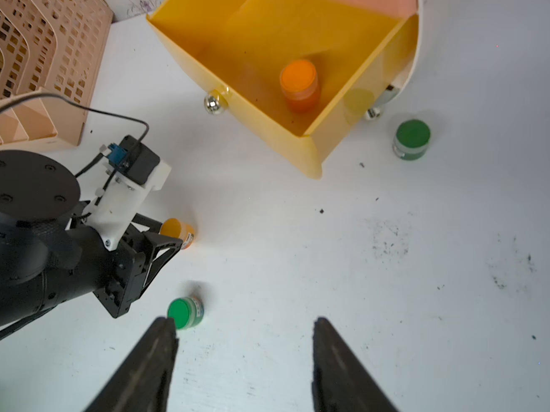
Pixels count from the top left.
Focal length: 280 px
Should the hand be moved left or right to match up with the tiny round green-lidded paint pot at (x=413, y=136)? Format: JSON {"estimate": "right"}
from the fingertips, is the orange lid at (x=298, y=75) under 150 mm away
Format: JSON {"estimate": false}
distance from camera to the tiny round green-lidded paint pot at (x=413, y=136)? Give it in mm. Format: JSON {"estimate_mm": 295}
